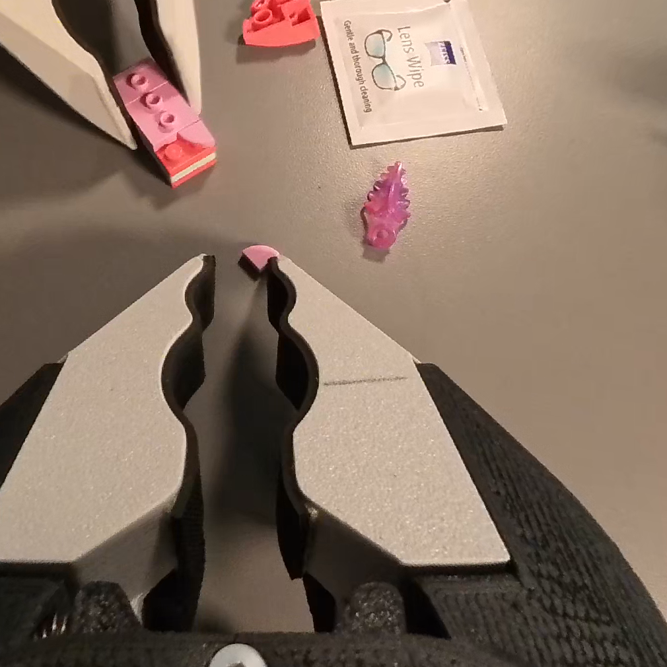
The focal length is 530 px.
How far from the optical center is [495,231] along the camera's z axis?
169 millimetres

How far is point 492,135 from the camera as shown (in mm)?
177

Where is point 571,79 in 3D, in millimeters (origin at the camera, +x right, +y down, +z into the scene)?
(75, -84, 187)

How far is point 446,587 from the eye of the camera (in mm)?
66

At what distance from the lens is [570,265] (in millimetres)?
169

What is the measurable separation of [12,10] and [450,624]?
155 mm

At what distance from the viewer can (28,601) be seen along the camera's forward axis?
2.23 inches

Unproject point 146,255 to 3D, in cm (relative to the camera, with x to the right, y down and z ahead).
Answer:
(-5.6, -2.4, 14.9)

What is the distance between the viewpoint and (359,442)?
3.26 inches

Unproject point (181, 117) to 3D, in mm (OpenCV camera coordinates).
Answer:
(-45, -64, 146)

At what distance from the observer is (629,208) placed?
0.18 metres

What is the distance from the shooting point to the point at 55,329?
13.9 cm

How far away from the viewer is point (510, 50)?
0.612 feet

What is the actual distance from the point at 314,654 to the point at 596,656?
0.03m
